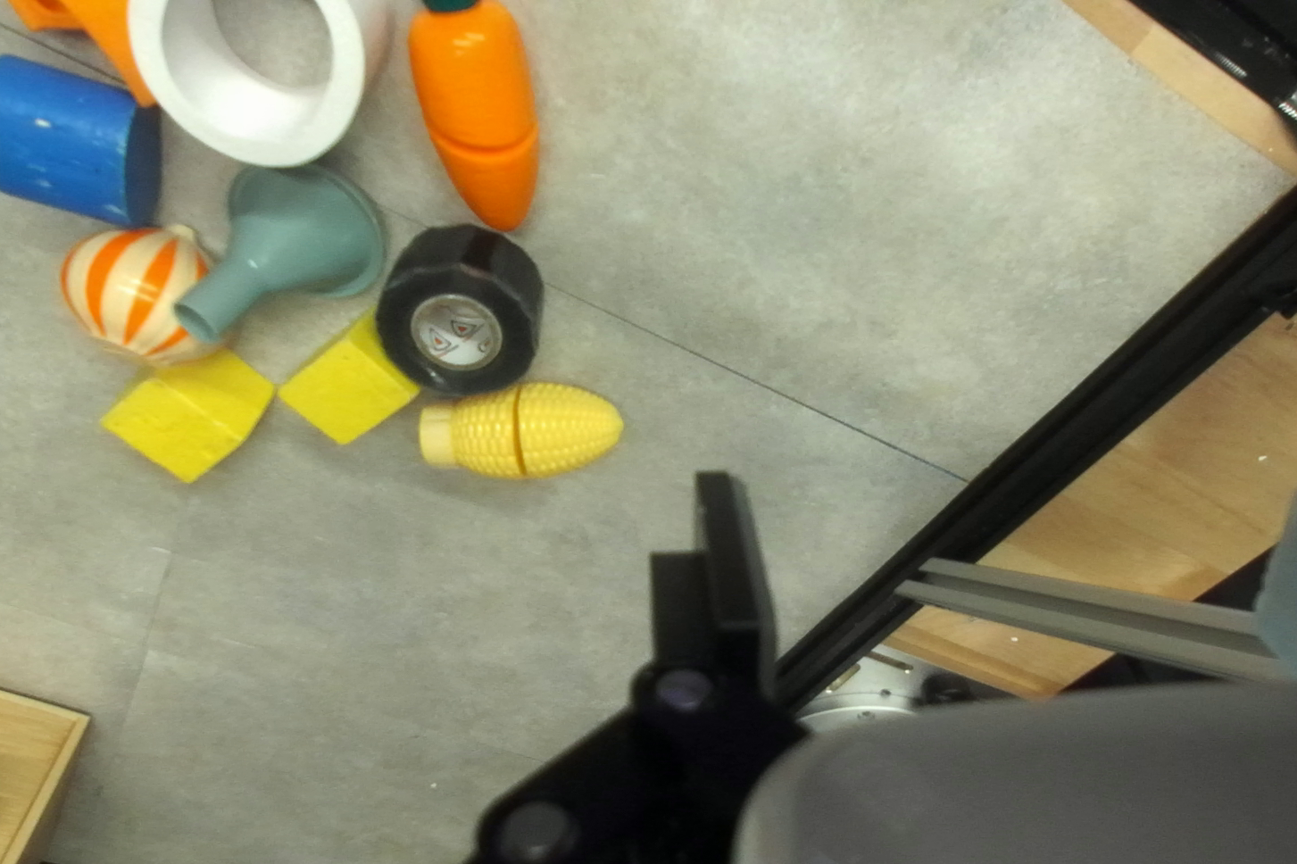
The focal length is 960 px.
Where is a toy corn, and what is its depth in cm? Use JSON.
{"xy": [523, 429], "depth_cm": 36.7}
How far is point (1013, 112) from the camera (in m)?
0.31
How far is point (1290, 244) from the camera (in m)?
0.32
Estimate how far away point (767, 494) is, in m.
0.43
